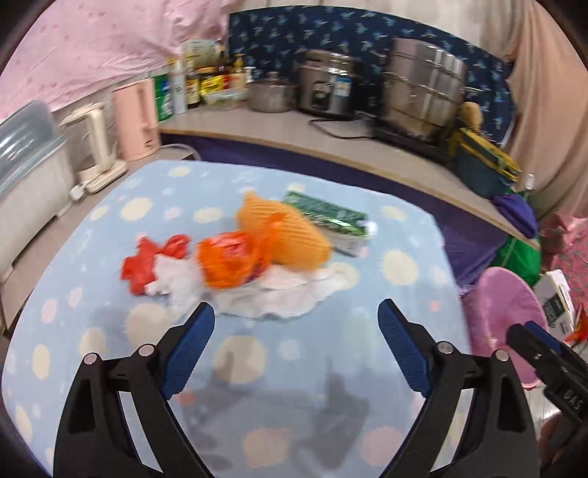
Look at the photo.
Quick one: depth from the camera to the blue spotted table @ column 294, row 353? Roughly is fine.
Maybe 0.21 m.
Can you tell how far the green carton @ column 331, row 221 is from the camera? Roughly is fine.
0.29 m.
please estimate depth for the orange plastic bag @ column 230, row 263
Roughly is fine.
Roughly 0.18 m from the viewpoint.
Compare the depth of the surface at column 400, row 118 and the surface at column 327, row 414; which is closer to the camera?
The nearer one is the surface at column 327, row 414.
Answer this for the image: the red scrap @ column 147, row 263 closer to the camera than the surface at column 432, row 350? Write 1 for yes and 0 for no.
0
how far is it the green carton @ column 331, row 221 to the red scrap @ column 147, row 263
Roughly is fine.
About 0.23 m, straight-line.
